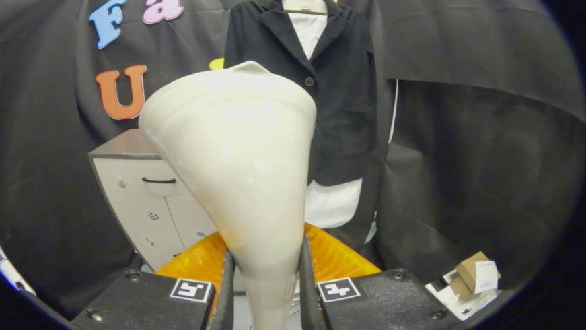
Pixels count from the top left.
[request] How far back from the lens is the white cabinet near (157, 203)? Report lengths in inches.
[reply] 22.6 in
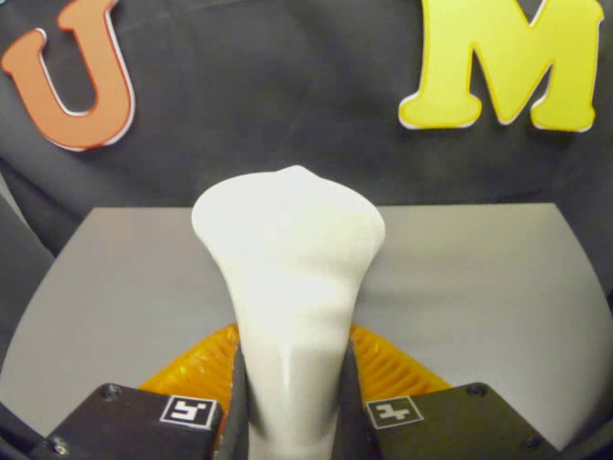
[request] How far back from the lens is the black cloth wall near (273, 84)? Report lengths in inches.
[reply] 12.2 in
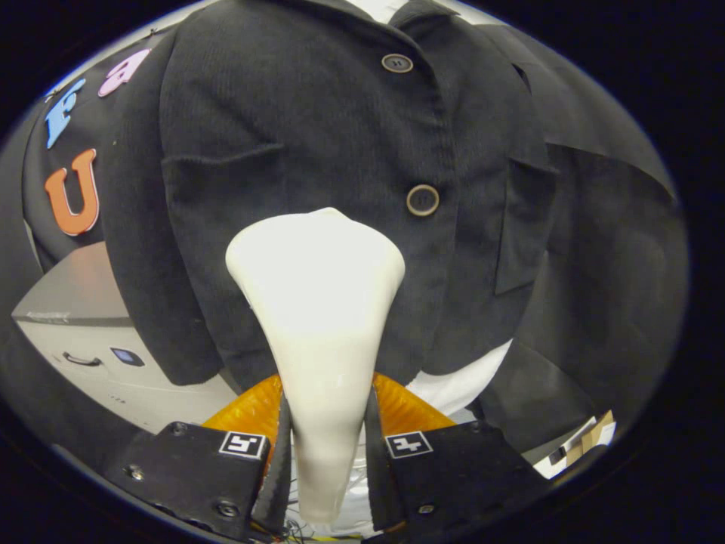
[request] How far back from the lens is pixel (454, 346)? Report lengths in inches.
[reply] 8.5 in
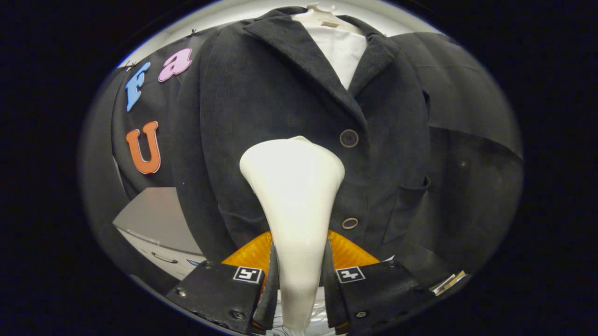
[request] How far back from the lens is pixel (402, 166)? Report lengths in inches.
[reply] 7.0 in
